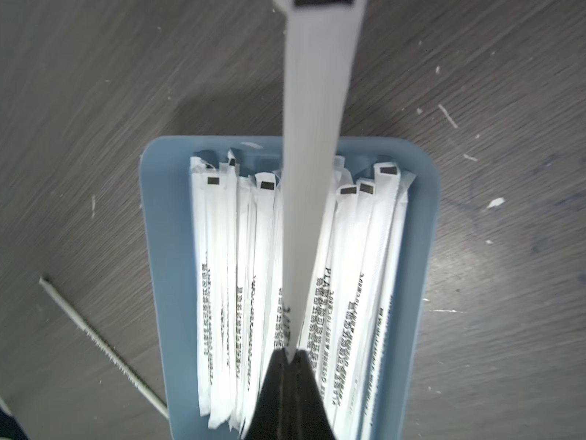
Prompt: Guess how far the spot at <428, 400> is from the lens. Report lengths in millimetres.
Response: 186

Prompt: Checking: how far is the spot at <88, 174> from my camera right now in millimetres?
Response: 245

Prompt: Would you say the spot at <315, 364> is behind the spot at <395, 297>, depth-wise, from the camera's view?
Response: yes

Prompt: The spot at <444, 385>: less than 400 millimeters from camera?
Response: yes

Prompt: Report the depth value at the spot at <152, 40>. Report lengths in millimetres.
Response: 191

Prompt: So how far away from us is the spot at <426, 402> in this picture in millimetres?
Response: 187

